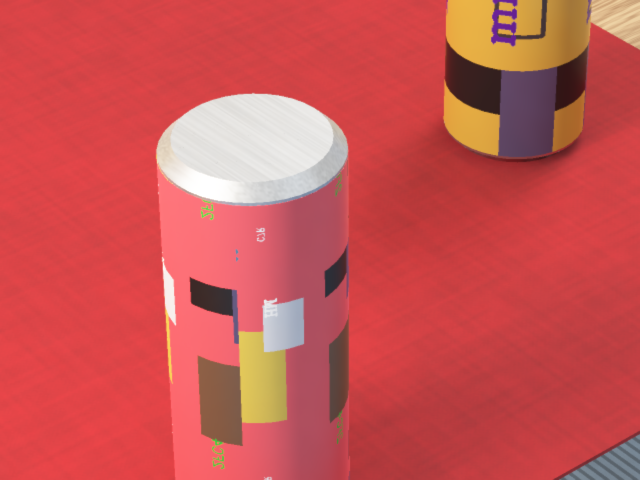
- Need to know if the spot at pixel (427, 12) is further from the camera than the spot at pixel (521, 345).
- Yes
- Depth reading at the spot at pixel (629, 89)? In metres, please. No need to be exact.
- Approx. 0.93 m
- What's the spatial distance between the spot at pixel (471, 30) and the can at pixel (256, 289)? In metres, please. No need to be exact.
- Approx. 0.23 m
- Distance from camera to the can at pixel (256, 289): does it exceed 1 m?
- No
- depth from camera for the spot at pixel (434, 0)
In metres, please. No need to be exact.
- Approx. 0.99 m
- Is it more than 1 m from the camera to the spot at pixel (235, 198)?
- No
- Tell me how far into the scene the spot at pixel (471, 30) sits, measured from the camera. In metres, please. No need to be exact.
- Approx. 0.86 m
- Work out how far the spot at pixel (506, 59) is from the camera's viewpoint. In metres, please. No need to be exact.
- Approx. 0.86 m
